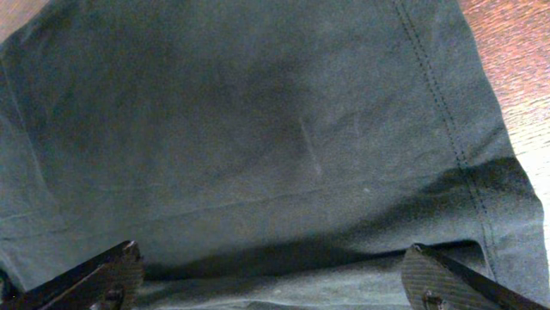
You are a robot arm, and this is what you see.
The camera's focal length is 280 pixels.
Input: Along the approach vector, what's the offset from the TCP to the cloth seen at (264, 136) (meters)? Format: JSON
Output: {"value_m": 0.100}
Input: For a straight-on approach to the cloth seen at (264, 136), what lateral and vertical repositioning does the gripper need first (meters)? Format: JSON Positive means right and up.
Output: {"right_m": -0.006, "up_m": 0.005}
